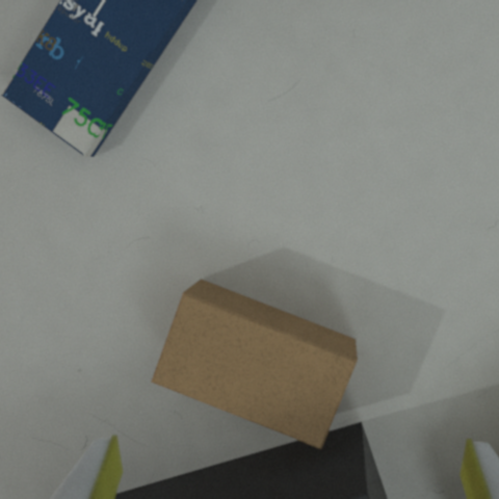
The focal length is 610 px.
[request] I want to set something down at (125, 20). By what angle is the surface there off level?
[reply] Around 0°.
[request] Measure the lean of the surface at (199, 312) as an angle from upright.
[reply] Around 90°.
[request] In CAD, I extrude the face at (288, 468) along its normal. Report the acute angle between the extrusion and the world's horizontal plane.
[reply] Around 0°.
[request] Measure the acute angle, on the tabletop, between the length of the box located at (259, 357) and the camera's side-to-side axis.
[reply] Around 20°.
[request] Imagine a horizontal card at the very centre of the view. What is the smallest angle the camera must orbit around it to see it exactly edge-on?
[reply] Around 79°.
